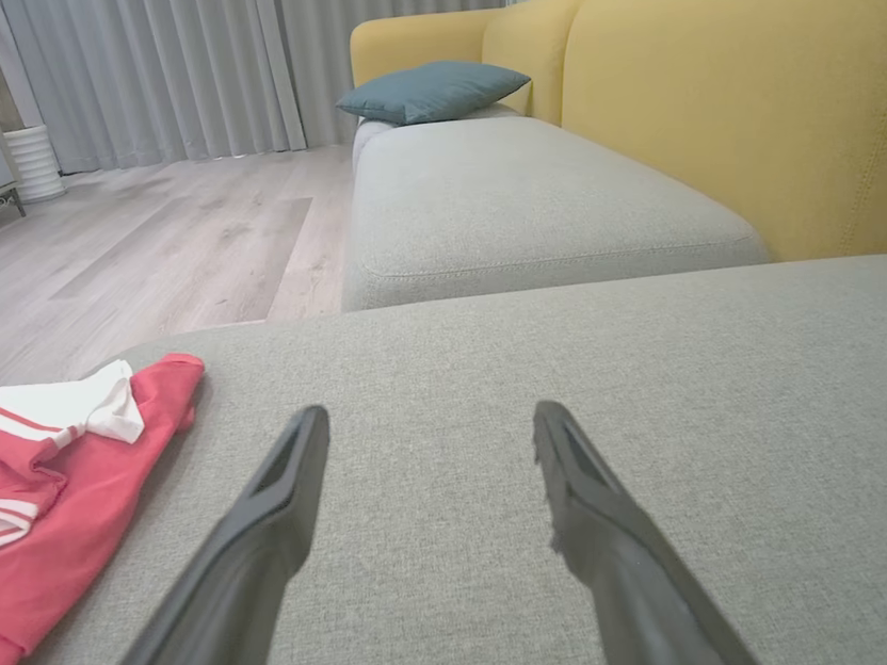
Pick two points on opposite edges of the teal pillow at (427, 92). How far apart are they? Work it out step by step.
Real size ≈ 65.5 cm
Endpoints: (337, 103), (528, 80)
Size in pixels = sqrt((528 - 337)^2 + (103 - 80)^2) = 192 px
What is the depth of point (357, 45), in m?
2.566
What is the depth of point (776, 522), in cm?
23.3
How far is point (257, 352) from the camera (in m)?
0.426
